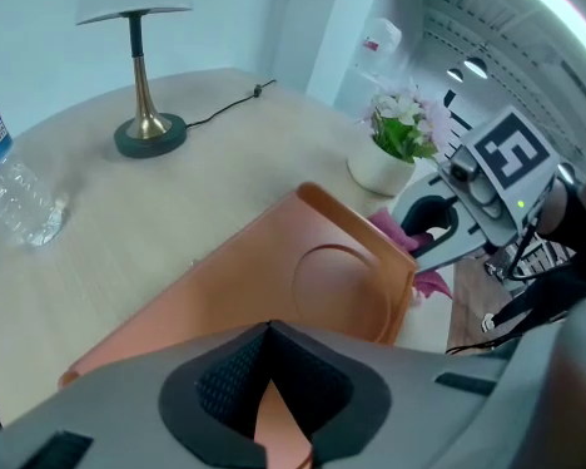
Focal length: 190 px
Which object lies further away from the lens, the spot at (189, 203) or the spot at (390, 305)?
The spot at (189, 203)
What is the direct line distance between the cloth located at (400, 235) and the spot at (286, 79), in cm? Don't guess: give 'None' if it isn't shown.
112.6 centimeters
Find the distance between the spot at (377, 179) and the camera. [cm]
33.6 centimeters
